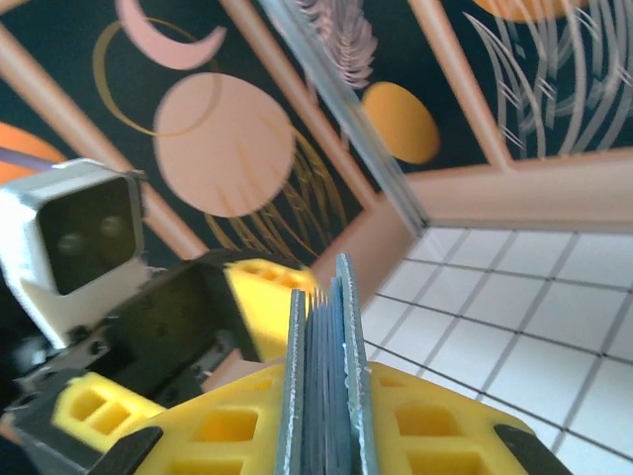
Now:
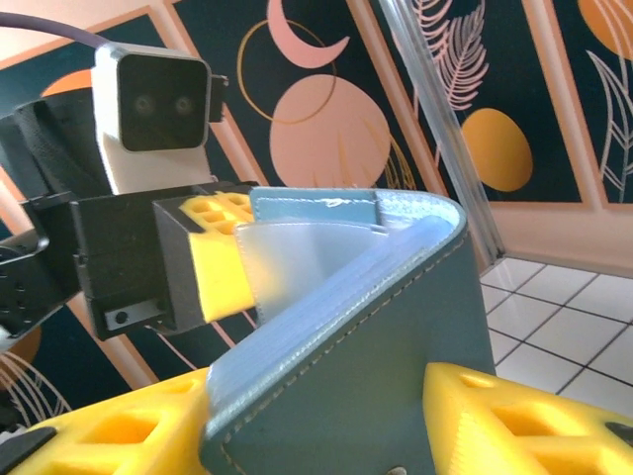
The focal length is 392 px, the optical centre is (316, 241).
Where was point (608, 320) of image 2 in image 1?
[531, 278]
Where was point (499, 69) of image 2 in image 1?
[386, 42]
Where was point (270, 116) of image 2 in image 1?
[150, 130]
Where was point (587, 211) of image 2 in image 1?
[495, 172]
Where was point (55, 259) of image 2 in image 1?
out of view
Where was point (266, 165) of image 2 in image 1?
[159, 185]
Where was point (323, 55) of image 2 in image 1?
[198, 52]
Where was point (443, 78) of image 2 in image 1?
[333, 57]
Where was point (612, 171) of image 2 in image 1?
[510, 131]
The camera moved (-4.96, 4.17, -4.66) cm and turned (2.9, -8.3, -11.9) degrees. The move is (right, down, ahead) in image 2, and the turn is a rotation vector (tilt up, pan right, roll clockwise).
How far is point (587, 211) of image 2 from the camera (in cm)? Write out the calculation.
Same point in image 1: (495, 172)
Lens distortion: small
With the camera's turn undone = (495, 172) rotated by (-2.9, 8.3, 11.9) degrees = (577, 235)
Parallax in y = 235 − 211 = 24 px
Pixels from centre = 235 − 241 = -6 px
Depth = (focal length × move down − pixels from centre × move ahead) / parallax = (392 × 4.17 − (-6) × (-4.66)) / 24 = (1634.64 − 27.96) / 24 = 1606.68 / 24 = 66.9 cm
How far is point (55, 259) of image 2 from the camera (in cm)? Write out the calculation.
Same point in image 1: out of view, so can't triangulate
Estimated depth ≈ 24.9 cm
